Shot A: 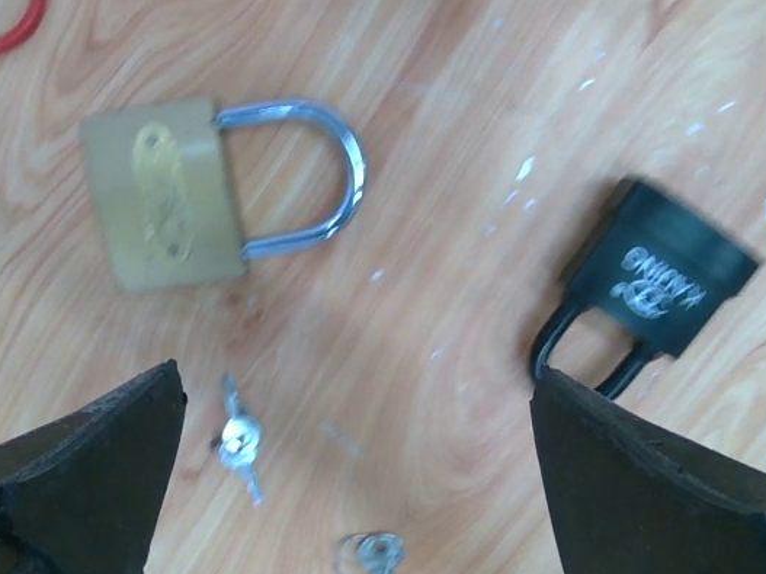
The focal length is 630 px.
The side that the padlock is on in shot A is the left.
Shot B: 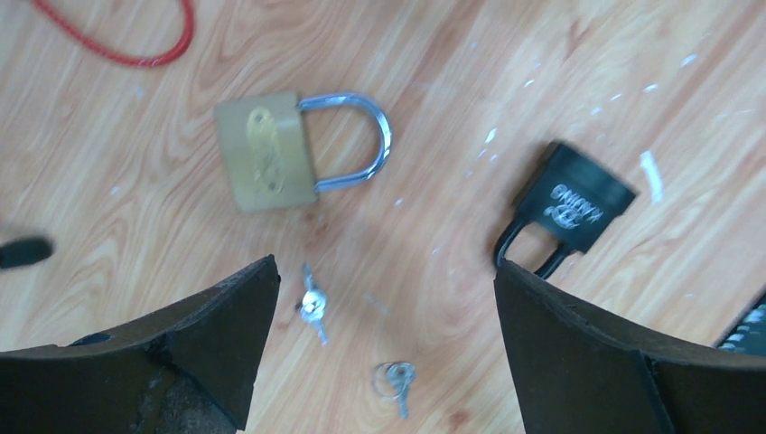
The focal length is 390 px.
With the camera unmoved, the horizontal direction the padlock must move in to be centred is right.
